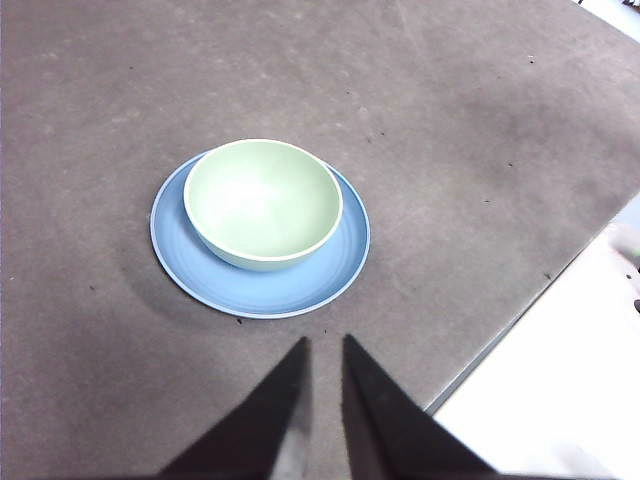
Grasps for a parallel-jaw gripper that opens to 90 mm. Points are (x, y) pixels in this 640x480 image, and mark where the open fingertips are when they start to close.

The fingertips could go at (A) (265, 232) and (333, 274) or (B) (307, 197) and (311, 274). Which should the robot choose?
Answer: A

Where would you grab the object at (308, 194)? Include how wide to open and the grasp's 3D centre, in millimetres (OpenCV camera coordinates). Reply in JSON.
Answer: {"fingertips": [[272, 207], [347, 260]], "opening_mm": 87, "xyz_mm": [-17, -6, 420]}

